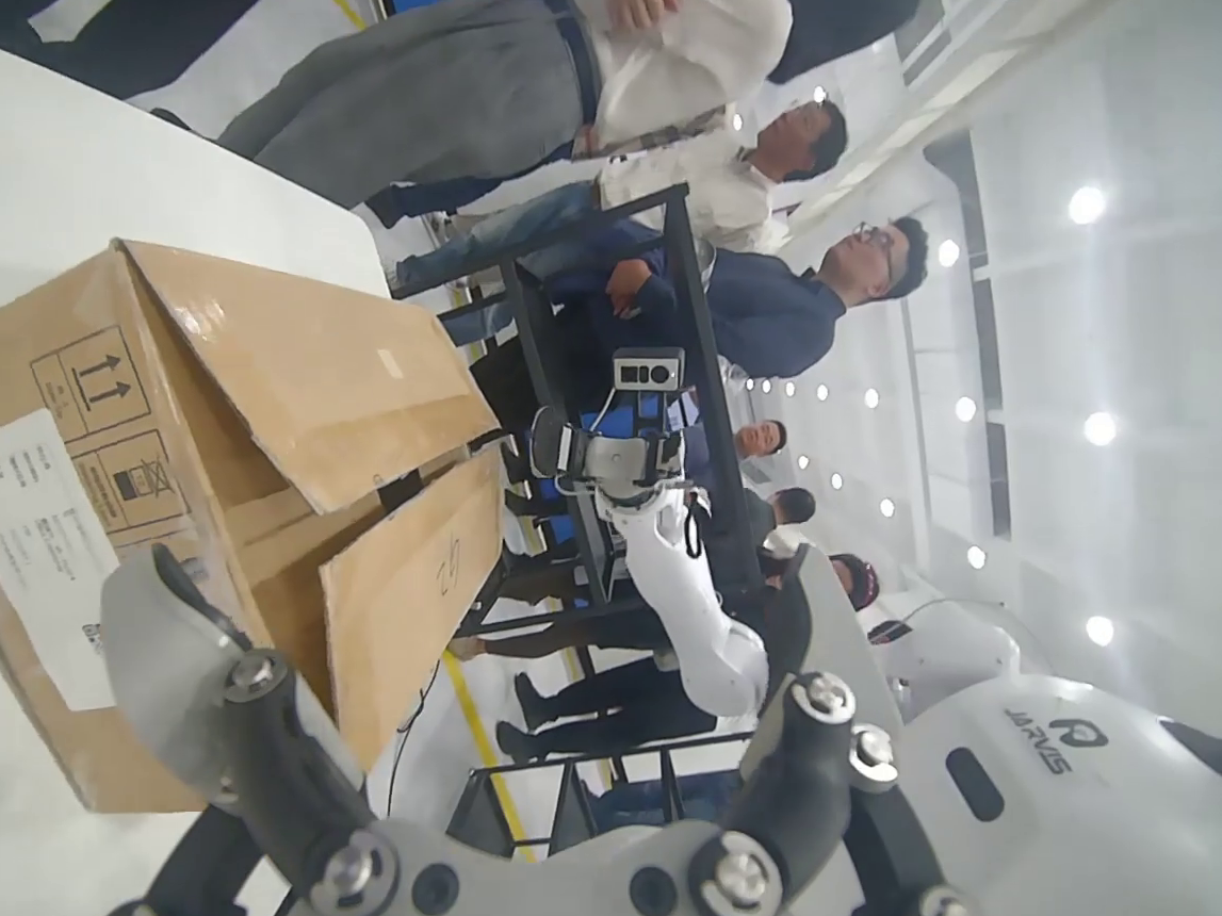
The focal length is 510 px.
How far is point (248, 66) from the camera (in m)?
1.45
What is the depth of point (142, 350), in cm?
16.8
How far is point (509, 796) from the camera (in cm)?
214.9
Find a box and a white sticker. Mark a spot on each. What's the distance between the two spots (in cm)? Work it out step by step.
Box: pixel (272, 426), depth: about 18.5 cm
White sticker: pixel (30, 511), depth: about 19.3 cm
Difference in the image plane: about 11.1 cm
Depth difference = 19.3 - 18.5 = 0.8 cm
Distance = sqrt(difference in the image plane^2 + depth difference^2) = sqrt(11.1^2 + 0.8^2) = 11.1 cm
